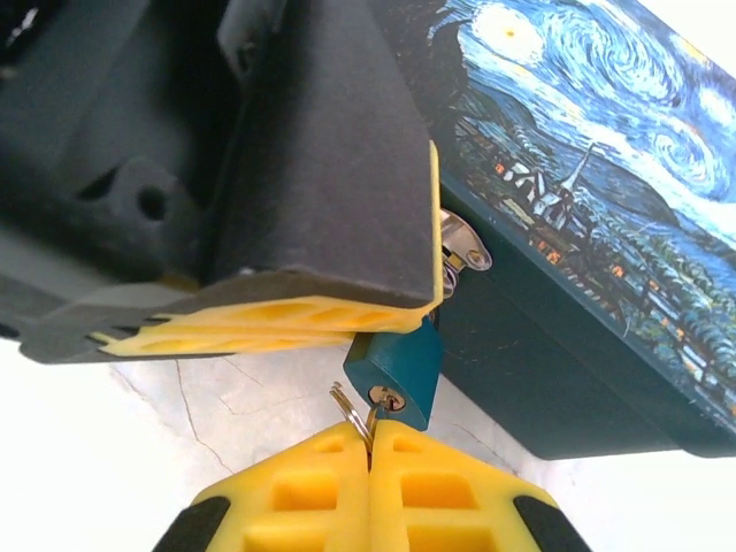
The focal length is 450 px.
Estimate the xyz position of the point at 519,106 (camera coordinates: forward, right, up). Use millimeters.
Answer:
(116, 40, 44)

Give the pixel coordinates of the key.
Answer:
(382, 412)

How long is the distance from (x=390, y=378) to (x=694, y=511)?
0.155 metres

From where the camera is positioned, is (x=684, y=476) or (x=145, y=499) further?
(x=684, y=476)

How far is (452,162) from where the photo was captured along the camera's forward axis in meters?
0.103

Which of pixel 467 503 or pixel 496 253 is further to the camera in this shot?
pixel 496 253

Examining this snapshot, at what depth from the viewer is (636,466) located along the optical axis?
17.0cm

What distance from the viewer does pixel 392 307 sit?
0.065 metres

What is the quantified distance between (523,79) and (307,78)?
8.6cm

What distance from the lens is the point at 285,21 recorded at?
0.062 meters

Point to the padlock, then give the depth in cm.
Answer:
(395, 366), 9.5 cm

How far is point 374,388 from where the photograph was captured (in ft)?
0.328

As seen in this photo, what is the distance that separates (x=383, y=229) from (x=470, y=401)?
11.8 centimetres

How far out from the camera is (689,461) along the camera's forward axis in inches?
6.98

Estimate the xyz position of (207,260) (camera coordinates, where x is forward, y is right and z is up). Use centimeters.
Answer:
(4.8, -1.7, 0.2)

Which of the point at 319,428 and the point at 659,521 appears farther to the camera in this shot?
the point at 659,521

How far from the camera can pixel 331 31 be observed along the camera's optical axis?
2.45 inches

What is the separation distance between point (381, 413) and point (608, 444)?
7.4 cm

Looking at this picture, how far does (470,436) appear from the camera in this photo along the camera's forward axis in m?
0.156
